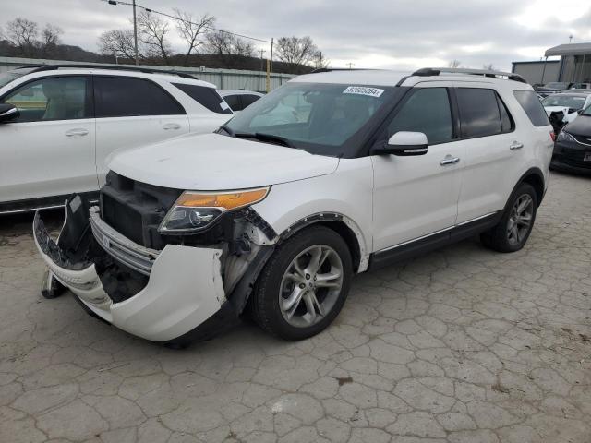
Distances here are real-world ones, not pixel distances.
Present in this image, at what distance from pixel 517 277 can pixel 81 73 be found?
202 inches

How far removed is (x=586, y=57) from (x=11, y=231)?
5692 cm

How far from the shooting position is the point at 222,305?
2.71m

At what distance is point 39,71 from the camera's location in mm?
5148

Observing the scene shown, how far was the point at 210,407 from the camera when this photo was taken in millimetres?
2609

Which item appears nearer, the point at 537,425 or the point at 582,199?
the point at 537,425

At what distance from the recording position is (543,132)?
5078 mm

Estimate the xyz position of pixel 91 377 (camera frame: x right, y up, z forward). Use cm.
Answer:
(-122, -93, 284)

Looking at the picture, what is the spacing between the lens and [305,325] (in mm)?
3221

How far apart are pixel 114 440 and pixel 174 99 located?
455cm

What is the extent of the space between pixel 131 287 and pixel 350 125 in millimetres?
1907

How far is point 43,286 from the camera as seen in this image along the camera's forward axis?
3.72 metres

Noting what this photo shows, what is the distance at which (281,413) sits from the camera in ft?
8.47

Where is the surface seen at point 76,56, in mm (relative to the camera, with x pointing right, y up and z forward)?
(-14714, 11058, 31719)

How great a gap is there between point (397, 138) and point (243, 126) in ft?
4.59

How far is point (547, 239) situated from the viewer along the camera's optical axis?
5730mm

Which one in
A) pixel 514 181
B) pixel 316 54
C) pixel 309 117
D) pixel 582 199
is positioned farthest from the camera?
pixel 316 54

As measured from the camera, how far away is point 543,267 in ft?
15.9

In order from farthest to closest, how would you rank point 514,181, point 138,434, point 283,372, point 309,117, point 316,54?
point 316,54 > point 514,181 > point 309,117 > point 283,372 > point 138,434

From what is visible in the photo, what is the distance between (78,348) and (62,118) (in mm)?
3096

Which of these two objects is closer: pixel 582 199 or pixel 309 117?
pixel 309 117

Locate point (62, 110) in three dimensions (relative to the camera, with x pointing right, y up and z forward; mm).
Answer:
(-2583, 1233, 5238)
